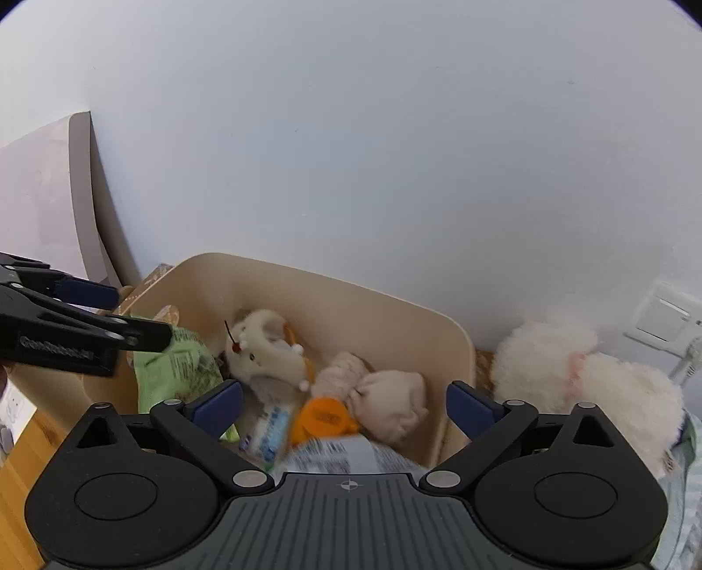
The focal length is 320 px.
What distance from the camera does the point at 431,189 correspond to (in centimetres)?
28.6

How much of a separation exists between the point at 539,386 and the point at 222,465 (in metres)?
0.292

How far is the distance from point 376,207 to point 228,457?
0.294m

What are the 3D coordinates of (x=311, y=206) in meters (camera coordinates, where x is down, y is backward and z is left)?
(-0.110, -0.345, 0.039)

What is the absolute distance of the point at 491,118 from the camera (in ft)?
0.725

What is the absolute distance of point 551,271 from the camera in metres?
0.287

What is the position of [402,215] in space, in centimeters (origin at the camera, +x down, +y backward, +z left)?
(-9.2, -31.4, -5.5)

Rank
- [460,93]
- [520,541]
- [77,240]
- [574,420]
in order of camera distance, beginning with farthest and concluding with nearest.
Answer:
[77,240]
[460,93]
[574,420]
[520,541]

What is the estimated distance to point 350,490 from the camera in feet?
0.179

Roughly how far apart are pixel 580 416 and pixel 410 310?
0.205 metres

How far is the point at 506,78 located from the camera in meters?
0.193

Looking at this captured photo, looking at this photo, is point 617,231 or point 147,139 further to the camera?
point 147,139

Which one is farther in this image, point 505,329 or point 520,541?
point 505,329

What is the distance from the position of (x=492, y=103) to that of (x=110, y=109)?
20.12 inches

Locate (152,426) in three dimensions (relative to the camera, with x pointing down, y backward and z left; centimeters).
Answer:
(3.3, -7.5, 5.4)

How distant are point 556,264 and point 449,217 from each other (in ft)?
0.400

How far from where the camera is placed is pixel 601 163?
200mm

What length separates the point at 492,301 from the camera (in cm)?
33.8

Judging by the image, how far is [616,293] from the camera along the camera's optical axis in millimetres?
265

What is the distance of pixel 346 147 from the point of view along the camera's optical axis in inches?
11.31

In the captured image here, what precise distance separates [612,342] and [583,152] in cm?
23.5

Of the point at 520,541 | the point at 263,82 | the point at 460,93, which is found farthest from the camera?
the point at 263,82
